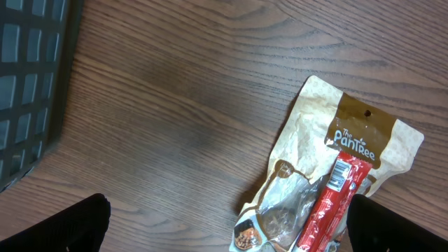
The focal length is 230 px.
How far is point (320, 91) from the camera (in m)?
0.254
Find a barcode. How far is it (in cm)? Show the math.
Location: (341, 169)
Edges: (333, 189), (344, 162)
Size in the image = √((344 − 333)² + (189 − 162)²) = 29 px
Actual size ≈ 3.3 cm
Distance from the camera = focal length × actual size / size in the image = 230 × 3.3 / 29 = 26.2 cm
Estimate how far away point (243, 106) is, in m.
0.262
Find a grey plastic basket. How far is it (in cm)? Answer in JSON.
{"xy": [39, 22], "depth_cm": 18.0}
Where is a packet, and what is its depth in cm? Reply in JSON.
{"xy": [334, 125], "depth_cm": 24.8}
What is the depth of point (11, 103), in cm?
17.6
